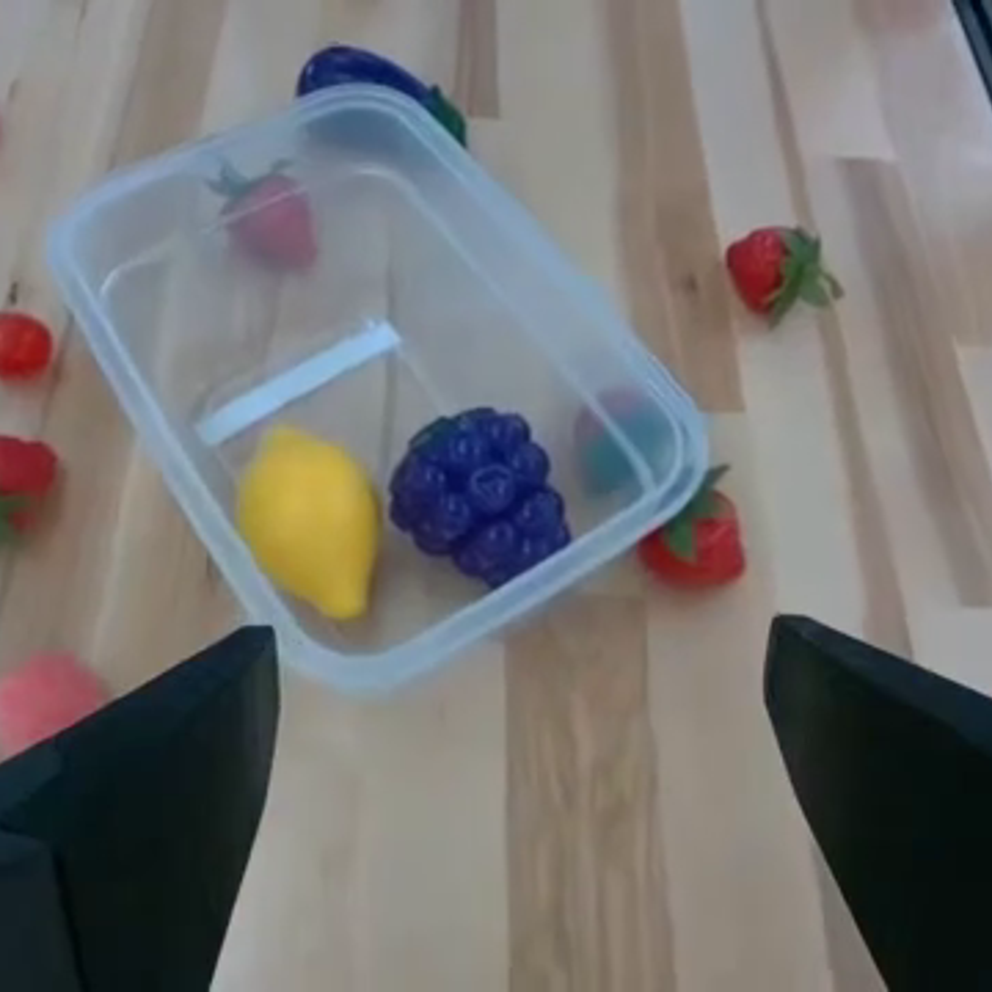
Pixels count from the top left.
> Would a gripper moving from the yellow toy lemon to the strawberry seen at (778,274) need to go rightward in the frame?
Yes.
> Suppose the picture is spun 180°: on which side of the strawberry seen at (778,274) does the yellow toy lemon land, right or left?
Right.
